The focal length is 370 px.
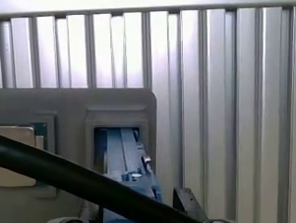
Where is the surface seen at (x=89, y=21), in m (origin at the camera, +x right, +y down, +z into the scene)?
(-0.041, -0.064, 0.254)

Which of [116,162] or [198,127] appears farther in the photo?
[198,127]

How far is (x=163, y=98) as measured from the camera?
26.5 centimetres

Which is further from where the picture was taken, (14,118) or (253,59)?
(253,59)

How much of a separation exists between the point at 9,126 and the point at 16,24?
72mm

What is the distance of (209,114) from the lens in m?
0.271

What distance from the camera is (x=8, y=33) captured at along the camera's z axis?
0.250 metres

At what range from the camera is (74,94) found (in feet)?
0.828

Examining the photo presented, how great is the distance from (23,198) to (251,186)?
0.168 metres

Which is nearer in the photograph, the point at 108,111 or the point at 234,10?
the point at 108,111

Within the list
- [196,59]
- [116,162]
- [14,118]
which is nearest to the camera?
[116,162]

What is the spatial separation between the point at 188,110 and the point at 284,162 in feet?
0.271

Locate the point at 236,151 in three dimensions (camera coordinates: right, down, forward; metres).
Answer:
(0.065, 0.029, 0.276)

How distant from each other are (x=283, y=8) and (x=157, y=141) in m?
0.131

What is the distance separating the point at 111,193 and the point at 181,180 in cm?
19.3

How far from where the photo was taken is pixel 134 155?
0.561 feet

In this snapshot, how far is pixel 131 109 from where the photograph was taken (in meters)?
0.249

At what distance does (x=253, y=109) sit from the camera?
27.4cm

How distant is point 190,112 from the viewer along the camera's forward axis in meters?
0.269

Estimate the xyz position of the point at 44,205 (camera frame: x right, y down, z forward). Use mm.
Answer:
(-75, 68, 260)

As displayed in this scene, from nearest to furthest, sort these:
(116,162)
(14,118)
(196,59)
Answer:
(116,162) < (14,118) < (196,59)

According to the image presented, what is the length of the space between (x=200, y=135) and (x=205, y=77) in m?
0.042

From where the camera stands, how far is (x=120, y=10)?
0.255m
